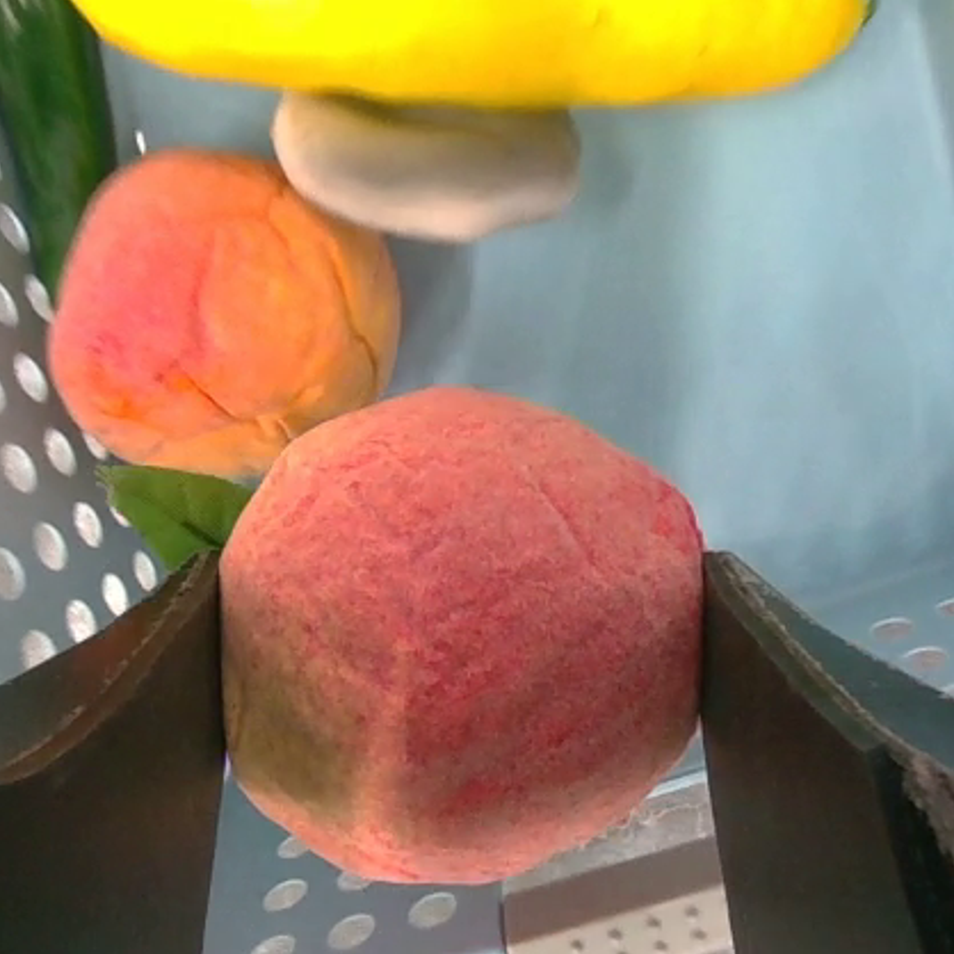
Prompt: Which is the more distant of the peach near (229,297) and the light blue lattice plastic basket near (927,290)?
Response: the light blue lattice plastic basket

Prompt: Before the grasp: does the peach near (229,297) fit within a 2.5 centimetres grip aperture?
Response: nope

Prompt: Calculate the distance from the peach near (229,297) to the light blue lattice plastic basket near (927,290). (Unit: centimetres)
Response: ~15.4 centimetres

